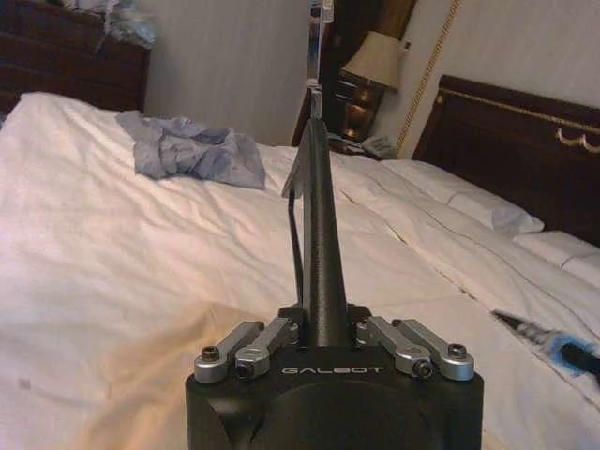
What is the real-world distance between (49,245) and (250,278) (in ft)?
1.12

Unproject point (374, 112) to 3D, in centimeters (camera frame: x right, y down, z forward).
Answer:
(58.1, -92.3, 288.7)

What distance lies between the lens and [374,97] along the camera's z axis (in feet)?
8.91

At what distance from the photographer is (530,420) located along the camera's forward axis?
58.8 centimetres

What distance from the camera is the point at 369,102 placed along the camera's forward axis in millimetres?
2684

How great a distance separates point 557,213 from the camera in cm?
173.6

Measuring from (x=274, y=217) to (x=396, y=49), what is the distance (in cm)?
202.8

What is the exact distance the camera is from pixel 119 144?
3.762ft

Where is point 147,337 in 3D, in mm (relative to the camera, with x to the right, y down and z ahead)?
(-208, 147, 500)

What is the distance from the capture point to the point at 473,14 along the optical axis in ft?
7.21

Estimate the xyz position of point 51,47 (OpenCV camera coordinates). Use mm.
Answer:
(-1620, -1186, 2381)

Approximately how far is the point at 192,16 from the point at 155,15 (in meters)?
0.30

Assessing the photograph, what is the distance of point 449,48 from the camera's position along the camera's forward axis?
91.88 inches

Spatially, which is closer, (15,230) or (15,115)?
(15,230)

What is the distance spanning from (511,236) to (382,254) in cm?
81.3

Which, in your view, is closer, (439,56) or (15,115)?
(15,115)

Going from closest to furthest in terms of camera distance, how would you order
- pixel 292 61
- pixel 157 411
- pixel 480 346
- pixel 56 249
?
pixel 157 411 < pixel 56 249 < pixel 480 346 < pixel 292 61

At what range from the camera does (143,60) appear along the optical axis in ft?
8.64

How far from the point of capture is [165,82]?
3.22 metres

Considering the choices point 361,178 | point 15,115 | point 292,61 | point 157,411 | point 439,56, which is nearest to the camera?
point 157,411

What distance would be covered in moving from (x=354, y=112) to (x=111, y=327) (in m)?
2.48

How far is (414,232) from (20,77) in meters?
2.71

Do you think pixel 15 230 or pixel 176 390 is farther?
pixel 15 230
